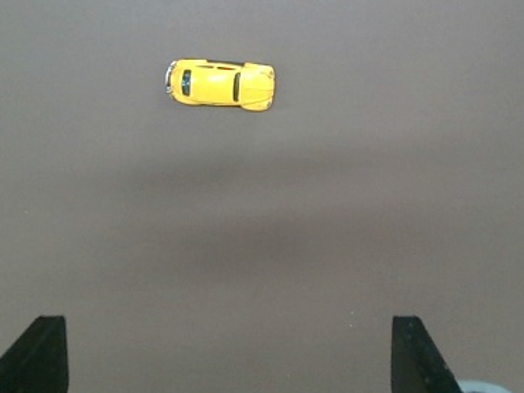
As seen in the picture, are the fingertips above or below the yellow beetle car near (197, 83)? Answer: below
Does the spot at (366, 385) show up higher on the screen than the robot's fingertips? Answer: no
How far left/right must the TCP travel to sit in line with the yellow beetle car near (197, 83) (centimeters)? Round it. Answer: left by 6 centimeters
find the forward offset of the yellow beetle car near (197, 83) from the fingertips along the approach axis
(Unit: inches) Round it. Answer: around 15 inches
